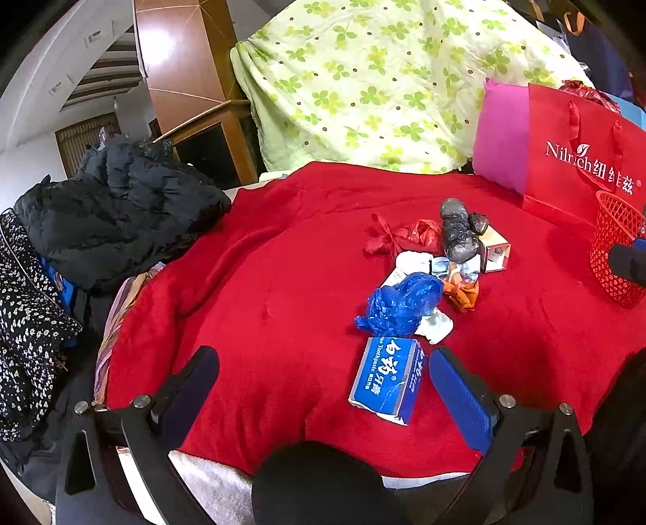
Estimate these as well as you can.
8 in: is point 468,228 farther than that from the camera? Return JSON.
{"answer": true}

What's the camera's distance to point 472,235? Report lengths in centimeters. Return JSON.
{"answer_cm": 33.9}

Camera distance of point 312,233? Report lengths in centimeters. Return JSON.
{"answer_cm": 58.3}

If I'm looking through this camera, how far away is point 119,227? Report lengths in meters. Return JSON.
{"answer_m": 0.448}

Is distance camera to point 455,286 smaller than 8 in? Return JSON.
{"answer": false}

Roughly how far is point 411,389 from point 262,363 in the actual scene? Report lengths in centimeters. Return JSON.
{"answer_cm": 20.5}

